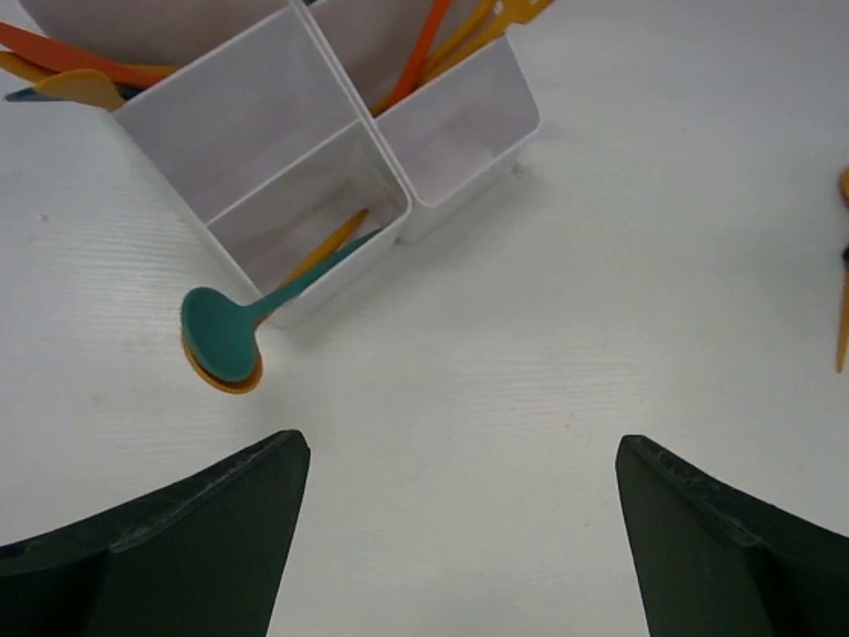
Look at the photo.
Question: How far off is the white tray @ (461,138) from the hand's fingertips?
A) 30.1 cm
B) 9.4 cm
C) 13.9 cm
D) 20.5 cm
Answer: A

